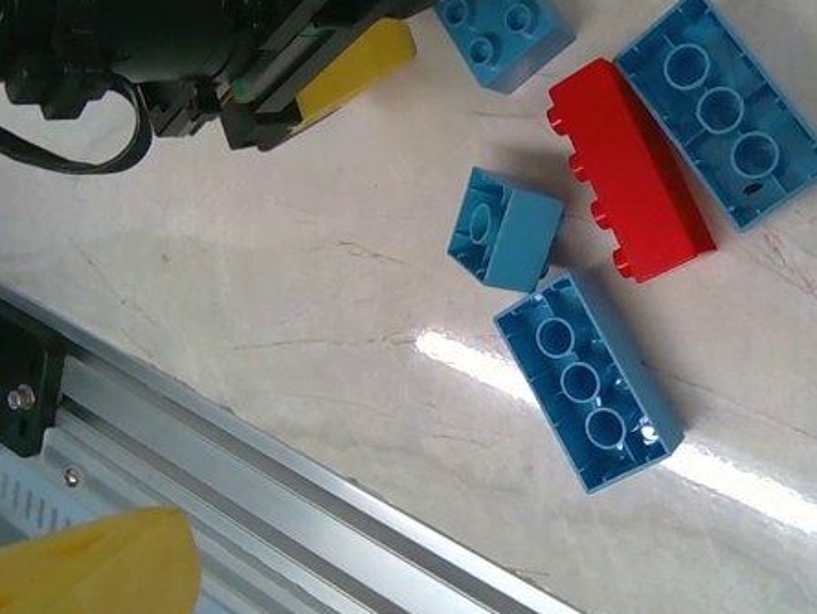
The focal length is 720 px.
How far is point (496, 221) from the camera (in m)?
0.230
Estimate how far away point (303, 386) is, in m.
0.303
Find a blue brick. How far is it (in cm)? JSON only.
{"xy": [713, 96], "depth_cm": 20.5}
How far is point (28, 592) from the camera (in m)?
0.069
